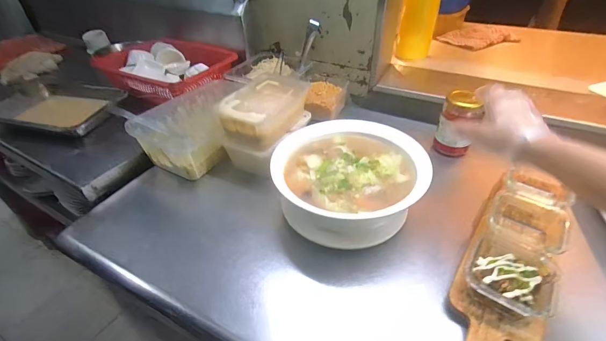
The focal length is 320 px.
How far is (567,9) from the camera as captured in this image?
5.638 feet

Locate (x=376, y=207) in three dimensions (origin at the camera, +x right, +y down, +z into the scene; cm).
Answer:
(10.0, 5.0, 43.8)

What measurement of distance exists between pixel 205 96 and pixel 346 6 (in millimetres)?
356

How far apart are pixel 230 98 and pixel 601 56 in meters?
1.012

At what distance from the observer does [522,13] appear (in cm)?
191.7

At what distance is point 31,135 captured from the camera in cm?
61.7

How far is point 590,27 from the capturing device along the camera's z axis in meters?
1.662

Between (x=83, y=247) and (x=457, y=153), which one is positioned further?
(x=457, y=153)

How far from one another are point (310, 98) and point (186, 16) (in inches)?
20.38

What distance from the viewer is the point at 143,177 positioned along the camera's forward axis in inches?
24.31

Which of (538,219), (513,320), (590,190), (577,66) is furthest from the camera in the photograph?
(577,66)

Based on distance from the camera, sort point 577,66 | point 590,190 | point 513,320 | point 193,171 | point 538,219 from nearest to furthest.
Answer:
1. point 590,190
2. point 513,320
3. point 538,219
4. point 193,171
5. point 577,66

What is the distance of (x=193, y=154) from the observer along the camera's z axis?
0.583 meters

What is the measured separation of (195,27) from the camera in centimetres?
97.1

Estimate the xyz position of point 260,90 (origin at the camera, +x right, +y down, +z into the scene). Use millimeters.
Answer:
(-80, -153, 615)

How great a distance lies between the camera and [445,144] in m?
0.617

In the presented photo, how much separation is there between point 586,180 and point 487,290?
5.89 inches

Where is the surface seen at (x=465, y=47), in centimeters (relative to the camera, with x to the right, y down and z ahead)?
(47.8, -36.2, 95.0)

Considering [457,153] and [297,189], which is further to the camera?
[457,153]

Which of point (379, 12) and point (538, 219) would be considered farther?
point (379, 12)

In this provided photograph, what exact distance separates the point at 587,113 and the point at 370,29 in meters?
0.482

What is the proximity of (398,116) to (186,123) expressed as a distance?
0.470m

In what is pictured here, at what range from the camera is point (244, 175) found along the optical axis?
614 mm
